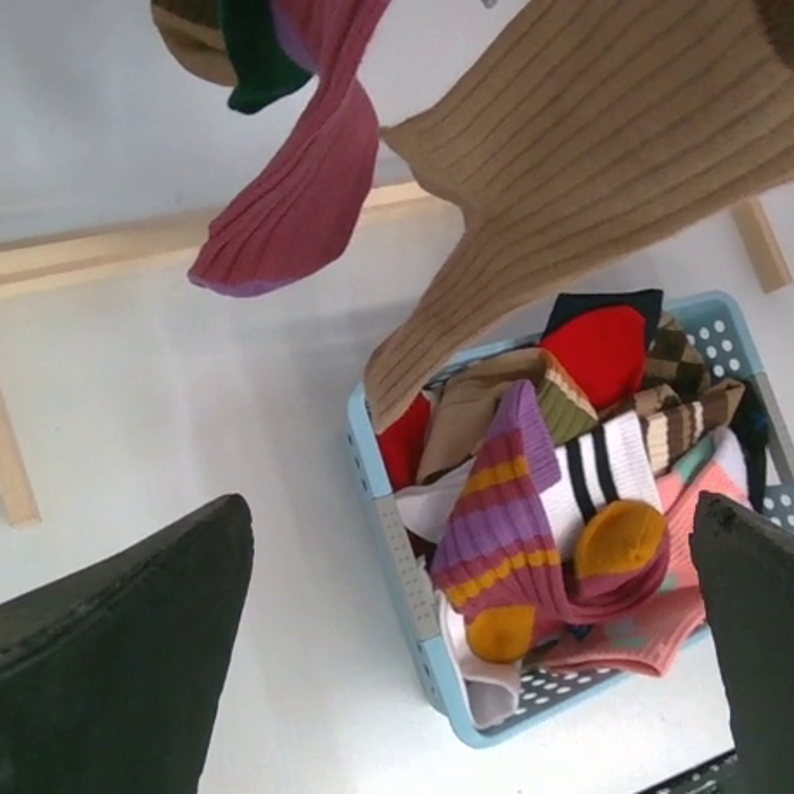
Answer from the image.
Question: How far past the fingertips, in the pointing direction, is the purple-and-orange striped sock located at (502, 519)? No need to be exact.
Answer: 12 cm

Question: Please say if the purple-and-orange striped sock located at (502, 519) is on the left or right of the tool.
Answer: Right

